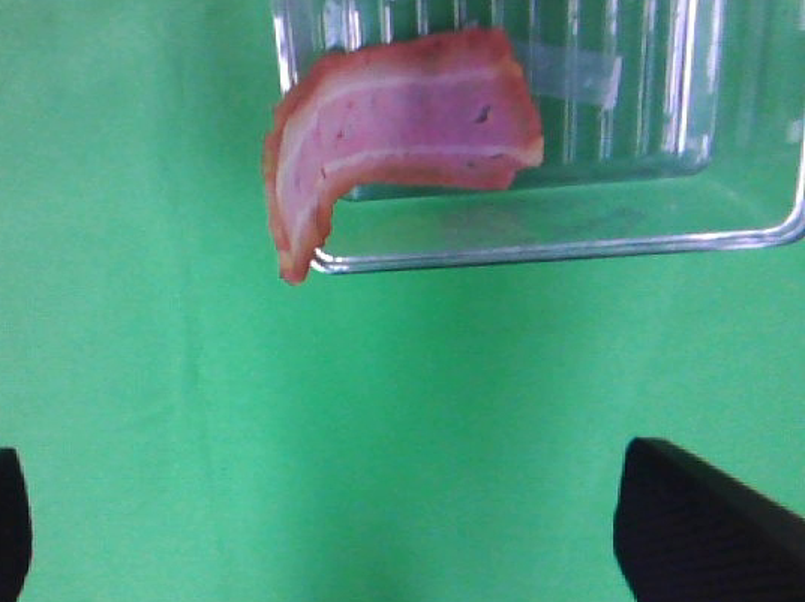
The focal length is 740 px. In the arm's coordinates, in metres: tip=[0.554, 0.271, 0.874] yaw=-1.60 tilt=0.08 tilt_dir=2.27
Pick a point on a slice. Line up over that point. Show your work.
Slice: pixel (433, 110)
Where the gripper would land: (341, 230)
Error right in the picture ~ 0.027 m
Error up in the picture ~ 0.041 m
Picture right, in the arm's axes = (cos(yaw), sin(yaw)) = (cos(-1.60), sin(-1.60)) = (-0.029, -1.000)
Picture up, in the arm's axes = (-sin(yaw), cos(yaw)) = (1.000, -0.029)
Move = error right * picture right + error up * picture up = 0.027 * (-0.029, -1.000) + 0.041 * (1.000, -0.029) = (0.040, -0.028) m
New position = tip + move = (0.554, 0.271) + (0.040, -0.028) = (0.594, 0.243) m
Length of the move = sqrt(0.040**2 + (-0.028)**2) = 0.049 m
Lined up before moving (within 0.02 m)? 0.049 >= 0.02, so no
